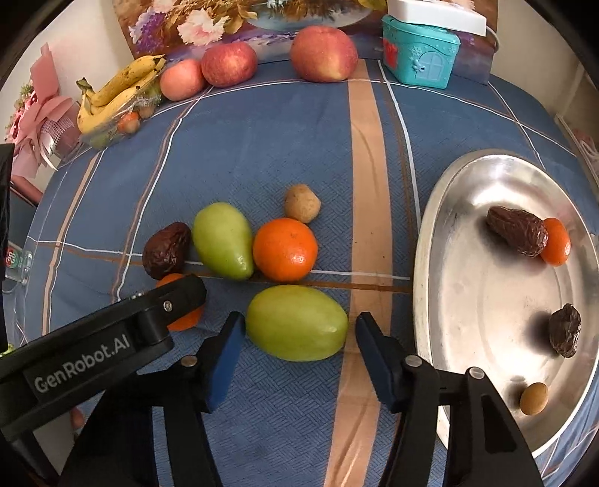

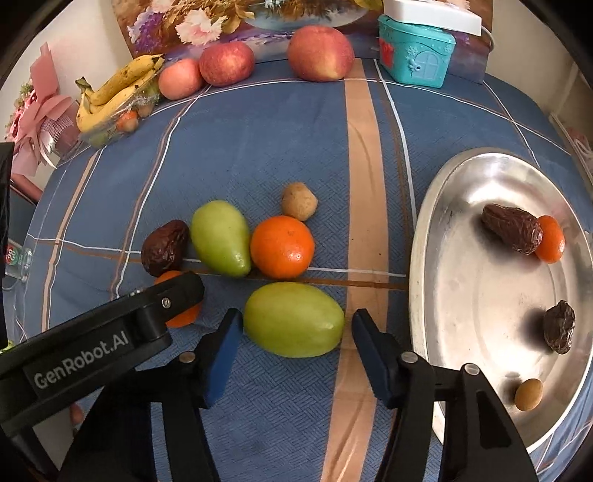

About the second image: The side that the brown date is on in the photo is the left.
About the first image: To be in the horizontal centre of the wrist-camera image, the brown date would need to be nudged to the right.
